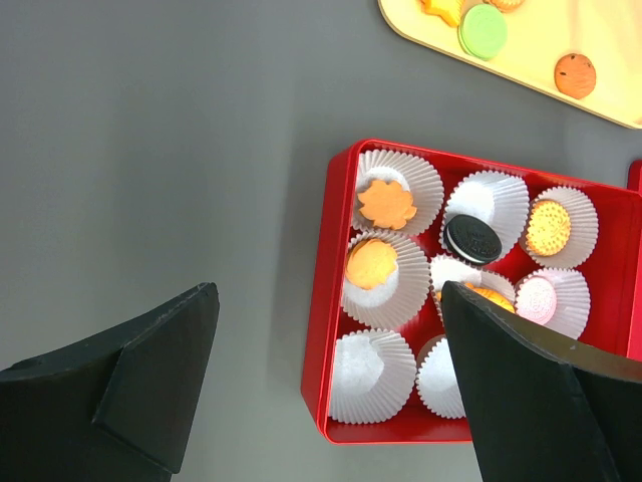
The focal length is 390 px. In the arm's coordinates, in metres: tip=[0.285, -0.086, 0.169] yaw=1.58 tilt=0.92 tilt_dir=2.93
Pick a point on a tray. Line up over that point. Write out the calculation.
Tray: pixel (547, 29)
Spot straight below the gripper: (276, 270)
Error right in the picture ≈ 0.242 m
Error up in the picture ≈ 0.210 m
Picture right, in the arm's axes = (cos(yaw), sin(yaw)) = (cos(1.58), sin(1.58)) = (-0.009, 1.000)
Picture up, in the arm's axes = (-sin(yaw), cos(yaw)) = (-1.000, -0.009)
Move = error right * picture right + error up * picture up = 0.242 * (-0.009, 1.000) + 0.210 * (-1.000, -0.009) = (-0.212, 0.240) m
Target = tip + move = (0.285, -0.086) + (-0.212, 0.240) = (0.073, 0.154) m
Length of the move = sqrt((-0.212)^2 + 0.240^2) = 0.320 m
Lined up already (within 0.02 m)? 0.320 >= 0.02, so no
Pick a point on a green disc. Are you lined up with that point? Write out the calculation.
Green disc: pixel (483, 30)
Spot straight below the gripper: (276, 270)
Error right in the picture ≈ 0.170 m
Error up in the picture ≈ 0.195 m
Picture right, in the arm's axes = (cos(yaw), sin(yaw)) = (cos(1.58), sin(1.58)) = (-0.009, 1.000)
Picture up, in the arm's axes = (-sin(yaw), cos(yaw)) = (-1.000, -0.009)
Move = error right * picture right + error up * picture up = 0.170 * (-0.009, 1.000) + 0.195 * (-1.000, -0.009) = (-0.197, 0.168) m
Target = tip + move = (0.285, -0.086) + (-0.197, 0.168) = (0.088, 0.082) m
Length of the move = sqrt((-0.197)^2 + 0.168^2) = 0.259 m
Lined up (within 0.02 m)? 0.259 >= 0.02, so no
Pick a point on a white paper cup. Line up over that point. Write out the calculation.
White paper cup: pixel (375, 369)
Spot straight below the gripper: (276, 270)
Error right in the picture ≈ 0.077 m
Error up in the picture ≈ -0.081 m
Picture right, in the arm's axes = (cos(yaw), sin(yaw)) = (cos(1.58), sin(1.58)) = (-0.009, 1.000)
Picture up, in the arm's axes = (-sin(yaw), cos(yaw)) = (-1.000, -0.009)
Move = error right * picture right + error up * picture up = 0.077 * (-0.009, 1.000) + (-0.081) * (-1.000, -0.009) = (0.080, 0.078) m
Target = tip + move = (0.285, -0.086) + (0.080, 0.078) = (0.365, -0.008) m
Length of the move = sqrt(0.080^2 + 0.078^2) = 0.112 m
Lined up already (within 0.02 m)? 0.112 >= 0.02, so no
